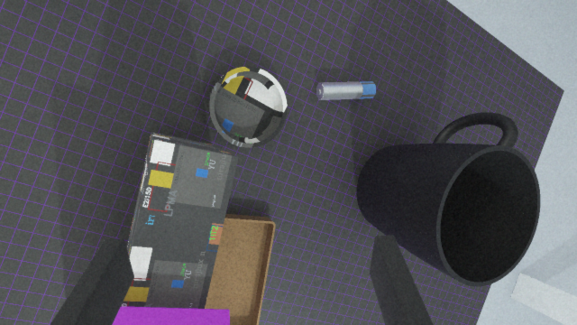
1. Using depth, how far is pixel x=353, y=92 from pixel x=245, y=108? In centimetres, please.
9.1 cm
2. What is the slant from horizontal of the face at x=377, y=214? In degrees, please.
84°
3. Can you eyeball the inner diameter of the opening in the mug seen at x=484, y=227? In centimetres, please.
9.2 cm
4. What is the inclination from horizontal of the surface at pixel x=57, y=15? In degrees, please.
0°
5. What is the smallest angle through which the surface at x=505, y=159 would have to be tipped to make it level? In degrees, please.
89°
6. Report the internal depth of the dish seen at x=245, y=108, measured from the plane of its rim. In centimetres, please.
1.1 cm
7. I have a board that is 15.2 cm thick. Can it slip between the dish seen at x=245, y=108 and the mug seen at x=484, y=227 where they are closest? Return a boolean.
false
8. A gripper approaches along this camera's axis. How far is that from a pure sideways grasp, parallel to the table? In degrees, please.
67°
